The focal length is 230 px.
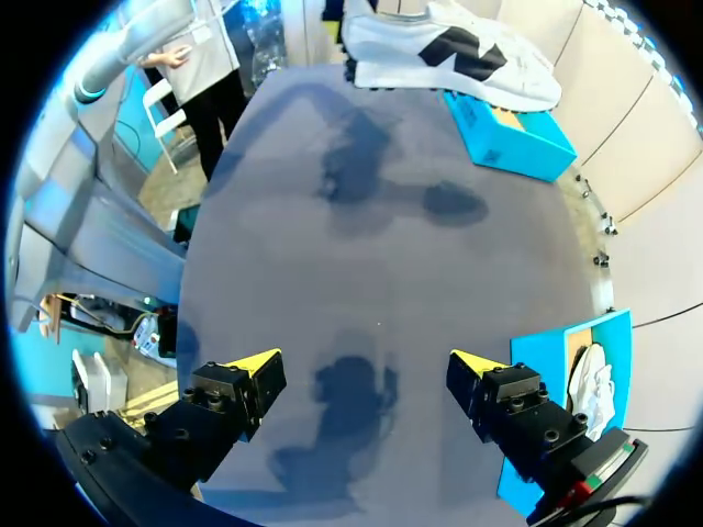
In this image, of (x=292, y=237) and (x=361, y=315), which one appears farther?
(x=292, y=237)

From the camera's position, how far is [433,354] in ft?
1.15

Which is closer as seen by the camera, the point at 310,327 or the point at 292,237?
the point at 310,327

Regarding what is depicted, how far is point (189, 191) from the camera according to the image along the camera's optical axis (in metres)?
1.32

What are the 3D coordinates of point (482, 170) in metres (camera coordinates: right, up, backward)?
(0.283, 0.243, -0.477)

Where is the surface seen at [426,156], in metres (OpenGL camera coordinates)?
(0.138, 0.263, -0.477)

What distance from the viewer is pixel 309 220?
1.358 feet

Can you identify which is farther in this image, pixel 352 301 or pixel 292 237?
pixel 292 237

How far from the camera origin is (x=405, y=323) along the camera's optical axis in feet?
1.20

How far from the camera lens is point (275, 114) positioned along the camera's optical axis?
0.52m

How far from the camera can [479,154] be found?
45.2 centimetres

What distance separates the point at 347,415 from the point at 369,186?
1.379 feet

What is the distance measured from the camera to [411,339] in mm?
357

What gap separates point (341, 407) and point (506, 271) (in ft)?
1.29

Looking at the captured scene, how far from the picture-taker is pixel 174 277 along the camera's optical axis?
62.1cm

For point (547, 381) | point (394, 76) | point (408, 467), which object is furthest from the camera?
point (547, 381)

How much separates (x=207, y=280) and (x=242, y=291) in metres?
0.09

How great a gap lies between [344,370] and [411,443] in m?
0.17

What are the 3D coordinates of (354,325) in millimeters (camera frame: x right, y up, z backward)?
(-20, -88, -360)

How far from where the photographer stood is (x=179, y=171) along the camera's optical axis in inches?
54.77

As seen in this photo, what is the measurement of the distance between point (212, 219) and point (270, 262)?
19.1cm

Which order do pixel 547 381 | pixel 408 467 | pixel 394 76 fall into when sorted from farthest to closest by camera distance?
1. pixel 547 381
2. pixel 408 467
3. pixel 394 76

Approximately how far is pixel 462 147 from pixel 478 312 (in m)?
0.41
